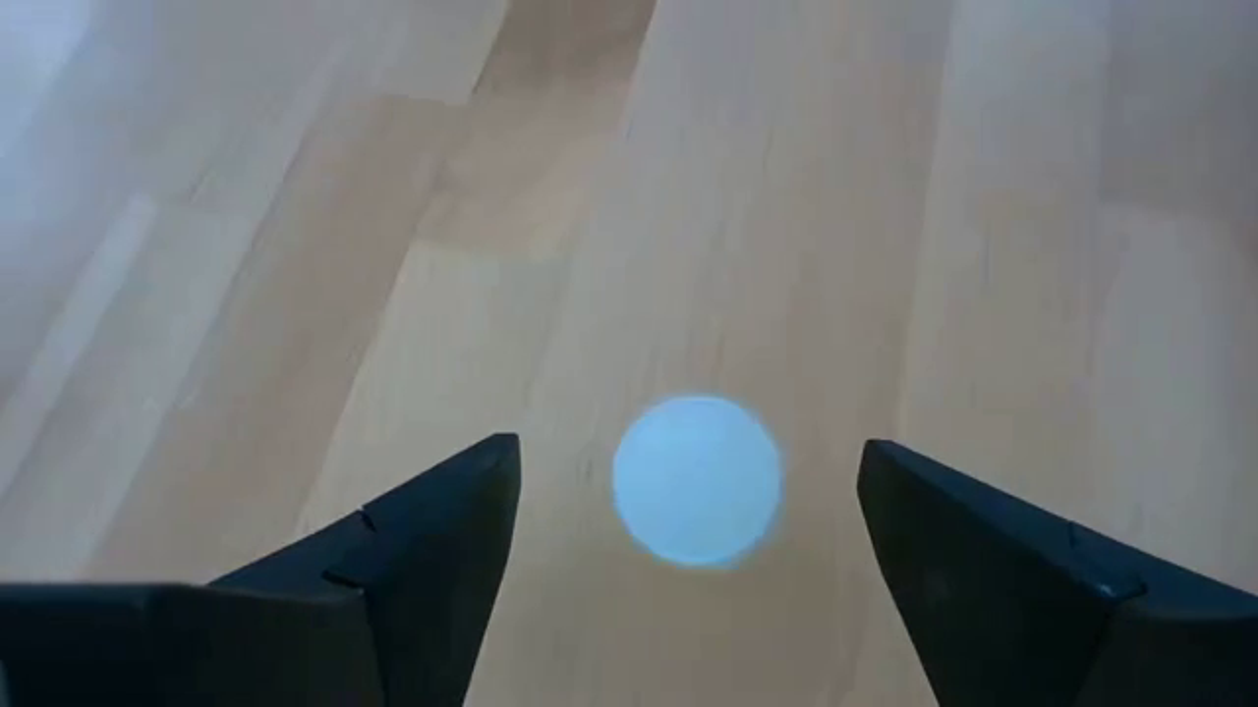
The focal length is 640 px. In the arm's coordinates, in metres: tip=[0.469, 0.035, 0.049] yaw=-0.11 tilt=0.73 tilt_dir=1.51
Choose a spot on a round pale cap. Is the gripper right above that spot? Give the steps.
Round pale cap: at (698, 482)
Where the gripper would land: (693, 469)
Error right in the picture ≈ 0.000 m
Error up in the picture ≈ -0.004 m
Picture right, in the arm's axes = (cos(yaw), sin(yaw)) = (cos(-0.11), sin(-0.11)) = (0.994, -0.110)
Picture up, in the arm's axes = (-sin(yaw), cos(yaw)) = (0.110, 0.994)
Move = error right · picture right + error up · picture up = 0.000 · (0.994, -0.110) + (-0.004) · (0.110, 0.994) = (0.000, -0.004) m
New position = tip + move = (0.469, 0.035) + (0.000, -0.004) = (0.469, 0.031) m
Distance to move = √(0.000² + (-0.004)²) = 0.004 m
Lined up (within 0.02 m)? 0.004 < 0.02, so yes
